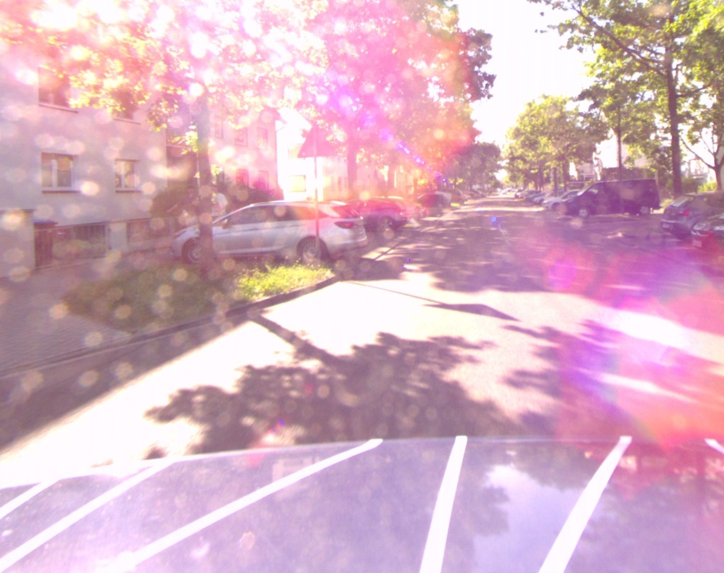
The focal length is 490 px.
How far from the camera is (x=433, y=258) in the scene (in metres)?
12.6

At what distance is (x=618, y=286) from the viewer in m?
7.82

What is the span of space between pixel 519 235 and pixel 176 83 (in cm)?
1237

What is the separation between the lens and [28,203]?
17.5 m

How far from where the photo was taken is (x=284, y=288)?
921 cm

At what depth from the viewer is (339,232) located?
37.7 ft

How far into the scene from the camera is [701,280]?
824 cm

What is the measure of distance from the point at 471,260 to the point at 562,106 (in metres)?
28.8

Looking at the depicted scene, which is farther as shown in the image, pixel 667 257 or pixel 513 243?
pixel 513 243

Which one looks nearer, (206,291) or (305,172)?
(206,291)

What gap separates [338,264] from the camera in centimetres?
1257

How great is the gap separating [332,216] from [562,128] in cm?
3171

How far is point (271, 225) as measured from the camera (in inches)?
468

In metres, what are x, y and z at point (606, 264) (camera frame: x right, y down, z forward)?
(5.54, -0.42, 10.23)

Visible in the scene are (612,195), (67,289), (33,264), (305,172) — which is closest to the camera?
(67,289)

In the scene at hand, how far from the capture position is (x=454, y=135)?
110 feet

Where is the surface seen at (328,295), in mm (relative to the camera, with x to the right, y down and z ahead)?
(-473, 114, 8984)

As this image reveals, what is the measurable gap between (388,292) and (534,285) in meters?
2.51

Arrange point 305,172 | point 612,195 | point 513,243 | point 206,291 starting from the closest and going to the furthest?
point 206,291 → point 513,243 → point 612,195 → point 305,172

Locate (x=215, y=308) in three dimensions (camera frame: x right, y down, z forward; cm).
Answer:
(-206, 26, 805)

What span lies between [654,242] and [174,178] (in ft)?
70.5

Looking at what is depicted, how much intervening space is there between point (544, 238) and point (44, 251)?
515 inches

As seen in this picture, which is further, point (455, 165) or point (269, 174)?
point (455, 165)
